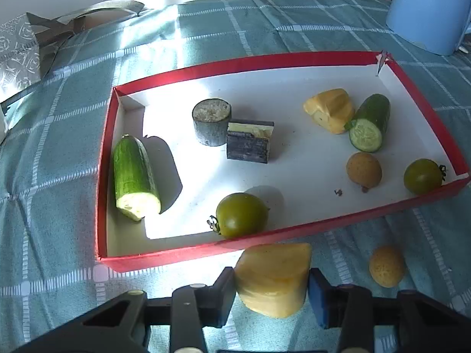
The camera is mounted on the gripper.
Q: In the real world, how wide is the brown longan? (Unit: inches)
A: 1.3 inches, roughly.
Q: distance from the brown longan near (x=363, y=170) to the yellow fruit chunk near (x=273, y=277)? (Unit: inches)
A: About 5.1 inches apart.
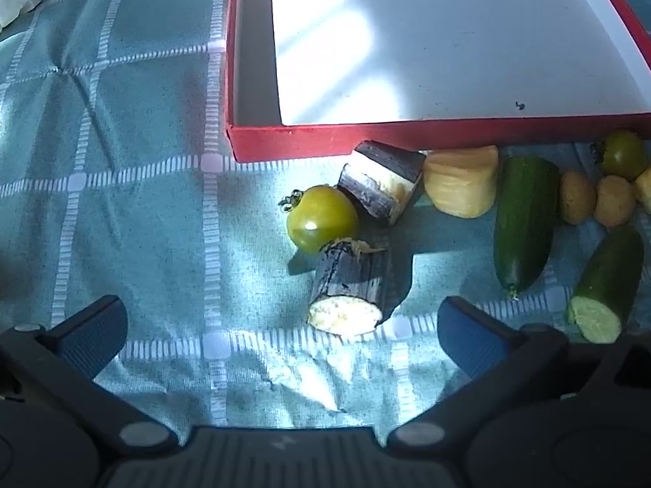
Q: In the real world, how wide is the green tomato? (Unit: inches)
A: 1.4 inches, roughly.
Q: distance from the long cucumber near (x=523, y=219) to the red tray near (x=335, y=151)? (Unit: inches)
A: About 4.3 inches apart.
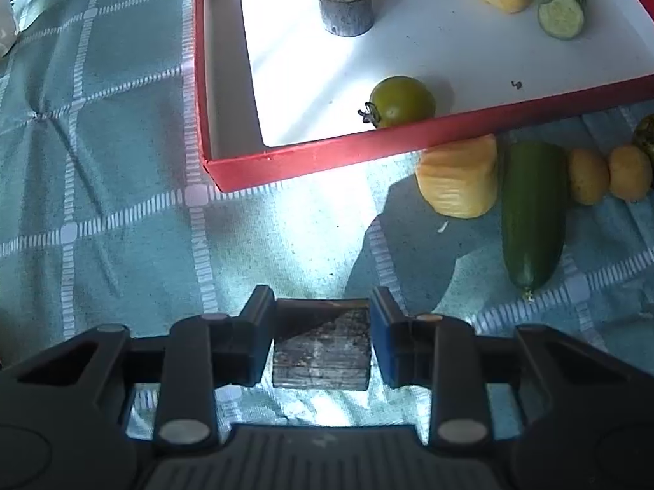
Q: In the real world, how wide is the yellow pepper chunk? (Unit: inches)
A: 1.5 inches, roughly.
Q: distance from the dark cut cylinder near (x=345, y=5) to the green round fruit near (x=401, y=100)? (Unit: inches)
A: About 3.1 inches apart.
